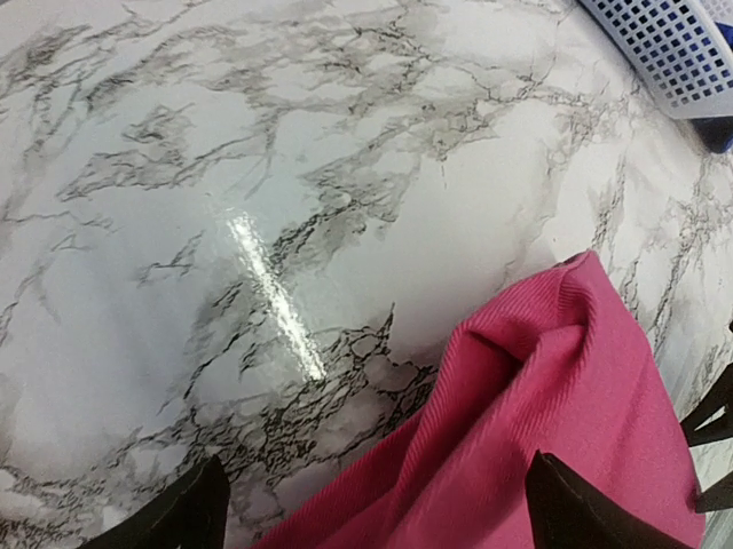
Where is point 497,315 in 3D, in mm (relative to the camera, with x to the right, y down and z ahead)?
(42, 11, 128)

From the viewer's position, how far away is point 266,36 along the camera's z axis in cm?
16.8

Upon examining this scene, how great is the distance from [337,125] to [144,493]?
0.192m

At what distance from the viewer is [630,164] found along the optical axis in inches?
9.86

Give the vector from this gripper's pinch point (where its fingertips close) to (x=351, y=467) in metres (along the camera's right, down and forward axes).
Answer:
(-0.010, 0.023, 0.053)

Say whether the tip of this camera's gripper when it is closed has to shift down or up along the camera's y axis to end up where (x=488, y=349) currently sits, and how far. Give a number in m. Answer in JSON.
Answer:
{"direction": "up", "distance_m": 0.029}

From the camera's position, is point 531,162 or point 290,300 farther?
point 531,162

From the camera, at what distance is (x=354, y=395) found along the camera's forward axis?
16.5 cm

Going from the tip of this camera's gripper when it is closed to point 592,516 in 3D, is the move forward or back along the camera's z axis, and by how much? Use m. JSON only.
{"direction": "back", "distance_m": 0.034}

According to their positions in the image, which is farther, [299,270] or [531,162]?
[531,162]

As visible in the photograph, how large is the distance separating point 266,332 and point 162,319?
0.045 meters

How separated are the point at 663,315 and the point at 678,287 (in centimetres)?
3.8

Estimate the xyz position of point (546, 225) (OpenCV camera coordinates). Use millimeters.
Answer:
(102, -33, 210)

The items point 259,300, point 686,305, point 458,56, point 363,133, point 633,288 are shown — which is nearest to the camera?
point 259,300

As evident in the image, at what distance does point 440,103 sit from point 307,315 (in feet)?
0.441

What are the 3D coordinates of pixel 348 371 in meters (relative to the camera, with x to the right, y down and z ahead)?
(-0.011, 0.039, 0.166)

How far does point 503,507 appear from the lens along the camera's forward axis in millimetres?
110

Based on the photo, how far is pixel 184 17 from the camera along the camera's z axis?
0.155 m

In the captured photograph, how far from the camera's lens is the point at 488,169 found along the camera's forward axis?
0.658 feet

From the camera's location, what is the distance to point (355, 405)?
0.541 feet

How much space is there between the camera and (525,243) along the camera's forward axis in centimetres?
20.3

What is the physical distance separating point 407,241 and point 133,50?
173 millimetres

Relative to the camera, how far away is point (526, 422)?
113 mm

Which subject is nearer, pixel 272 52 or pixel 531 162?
pixel 272 52

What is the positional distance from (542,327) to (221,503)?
120 millimetres

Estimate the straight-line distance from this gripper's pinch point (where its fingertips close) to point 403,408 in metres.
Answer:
0.080

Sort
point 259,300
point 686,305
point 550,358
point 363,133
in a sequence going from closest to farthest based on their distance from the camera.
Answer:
point 550,358, point 259,300, point 363,133, point 686,305
